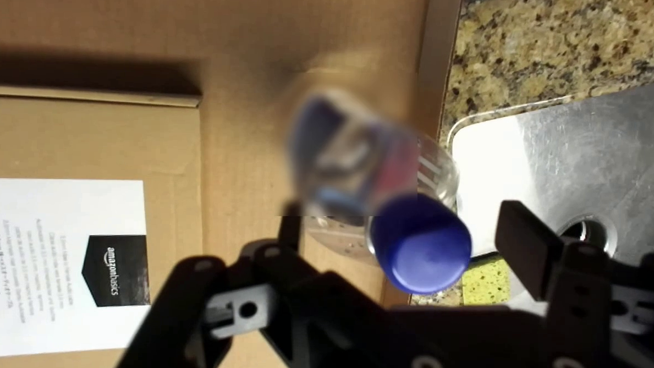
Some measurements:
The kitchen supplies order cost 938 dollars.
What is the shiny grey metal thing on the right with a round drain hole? A sink
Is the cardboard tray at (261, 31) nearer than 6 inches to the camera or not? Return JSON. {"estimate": false}
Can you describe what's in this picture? A dark gripper reaches around a clear container with a blue cap on cardboard, next to a speckled countertop and a metal sink, with a labelled cardboard box on the left.
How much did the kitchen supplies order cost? The order cost 938 dollars.
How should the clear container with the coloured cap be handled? Grip it gently and keep it upright.
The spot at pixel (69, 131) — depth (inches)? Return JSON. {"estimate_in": 10.0}
